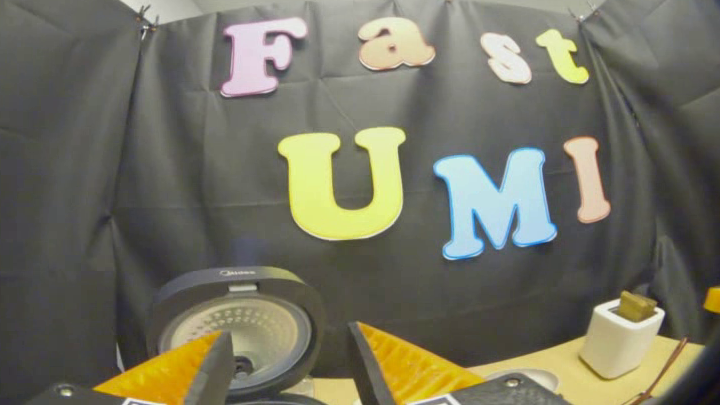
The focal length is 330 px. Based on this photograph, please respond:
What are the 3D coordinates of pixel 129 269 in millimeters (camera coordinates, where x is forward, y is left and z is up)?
(758, 672, -253)

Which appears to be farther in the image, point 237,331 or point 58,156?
point 58,156

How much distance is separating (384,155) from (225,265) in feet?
1.84

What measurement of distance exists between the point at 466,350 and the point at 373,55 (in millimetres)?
1089

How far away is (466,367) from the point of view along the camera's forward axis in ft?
2.70

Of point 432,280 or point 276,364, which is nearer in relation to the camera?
point 276,364

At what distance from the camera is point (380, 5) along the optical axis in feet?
3.32

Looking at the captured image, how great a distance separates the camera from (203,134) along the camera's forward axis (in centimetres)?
86.6

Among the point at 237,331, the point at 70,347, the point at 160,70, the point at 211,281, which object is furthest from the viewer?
the point at 160,70

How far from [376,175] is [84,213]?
0.86m

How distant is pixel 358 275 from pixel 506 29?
1174 mm

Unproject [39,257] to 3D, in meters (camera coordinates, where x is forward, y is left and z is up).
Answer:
(0.483, 0.775, -0.194)

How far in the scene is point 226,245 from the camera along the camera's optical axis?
2.681ft

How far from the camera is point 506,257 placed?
0.87 meters

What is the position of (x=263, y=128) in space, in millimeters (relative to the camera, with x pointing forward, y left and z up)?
(887, 281, 248)

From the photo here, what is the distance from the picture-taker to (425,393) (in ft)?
0.30

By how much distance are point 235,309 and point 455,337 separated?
0.71 metres

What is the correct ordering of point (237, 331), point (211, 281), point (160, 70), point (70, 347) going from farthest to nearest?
point (160, 70), point (70, 347), point (237, 331), point (211, 281)

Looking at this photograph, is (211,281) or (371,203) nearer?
(211,281)

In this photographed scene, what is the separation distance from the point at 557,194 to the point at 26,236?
1516 mm

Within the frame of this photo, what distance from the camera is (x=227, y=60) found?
36.29 inches

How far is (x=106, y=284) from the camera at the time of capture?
700 millimetres

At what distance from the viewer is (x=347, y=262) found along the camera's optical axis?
2.770ft
